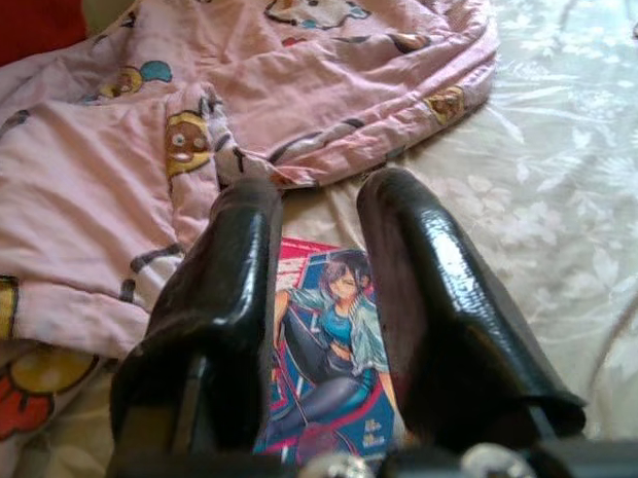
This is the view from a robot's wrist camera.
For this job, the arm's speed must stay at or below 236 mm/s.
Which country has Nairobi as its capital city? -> Nairobi is the capital of Kenya.
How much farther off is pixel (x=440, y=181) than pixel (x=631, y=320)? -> 11.5cm
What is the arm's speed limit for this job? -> 236 mm/s
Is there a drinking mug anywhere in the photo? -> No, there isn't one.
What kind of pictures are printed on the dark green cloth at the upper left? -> The cloth there is pink, not dark green, and it's printed with cartoon characters.
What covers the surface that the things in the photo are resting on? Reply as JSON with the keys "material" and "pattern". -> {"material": "pale fabric", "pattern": "floral"}
